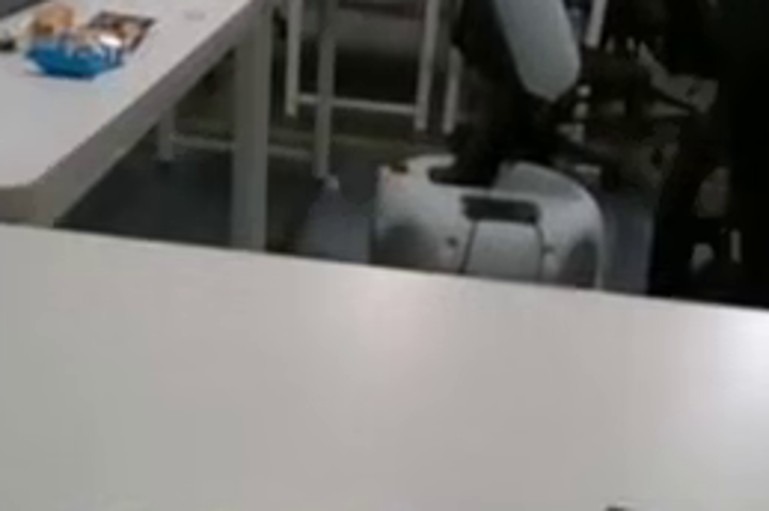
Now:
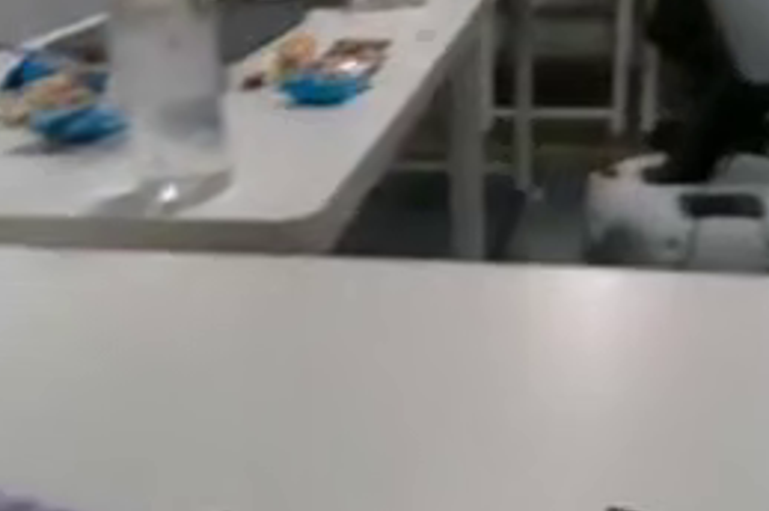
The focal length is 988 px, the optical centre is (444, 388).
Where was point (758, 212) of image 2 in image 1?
[534, 219]
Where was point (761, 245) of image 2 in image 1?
[535, 250]
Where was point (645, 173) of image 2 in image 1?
[432, 173]
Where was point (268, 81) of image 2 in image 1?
[20, 46]
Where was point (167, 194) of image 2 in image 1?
out of view
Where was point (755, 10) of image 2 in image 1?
[539, 27]
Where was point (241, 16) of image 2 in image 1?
out of view
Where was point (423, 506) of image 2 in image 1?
[57, 459]
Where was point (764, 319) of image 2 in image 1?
[424, 311]
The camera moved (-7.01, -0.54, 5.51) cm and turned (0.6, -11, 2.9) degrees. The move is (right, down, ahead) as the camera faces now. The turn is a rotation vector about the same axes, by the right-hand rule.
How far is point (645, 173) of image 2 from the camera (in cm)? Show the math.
Same point in image 1: (432, 173)
Lens distortion: small
With the camera's turn undone = (432, 173) rotated by (-0.6, 11, -2.9) degrees = (612, 177)
Parallax in x = 612 − 645 = -33 px
Pixels from centre = 612 − 444 = 168 px
Depth = (focal length × move right − pixels from centre × move ahead) ÷ parallax = (988 × (-7.01) − 168 × 5.51) ÷ (-33) = (-6925.88 − 925.68) ÷ (-33) = -7851.56 ÷ (-33) = 237.9 cm
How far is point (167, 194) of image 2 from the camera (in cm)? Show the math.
Same point in image 1: out of view, so can't triangulate
Depth ≈ 69.8 cm
